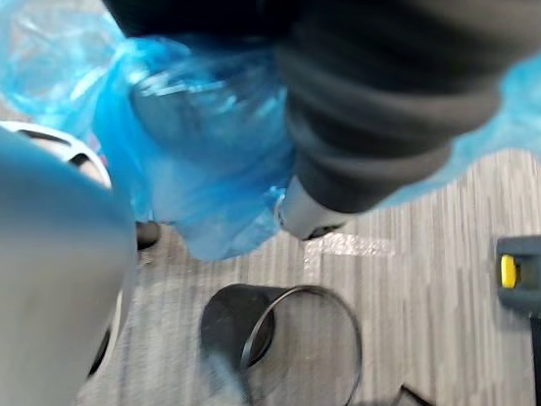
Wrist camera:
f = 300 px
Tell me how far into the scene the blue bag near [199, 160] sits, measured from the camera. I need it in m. around 0.084 meters
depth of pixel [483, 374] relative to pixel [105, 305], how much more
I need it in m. around 1.076 meters
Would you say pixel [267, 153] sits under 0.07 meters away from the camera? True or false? false
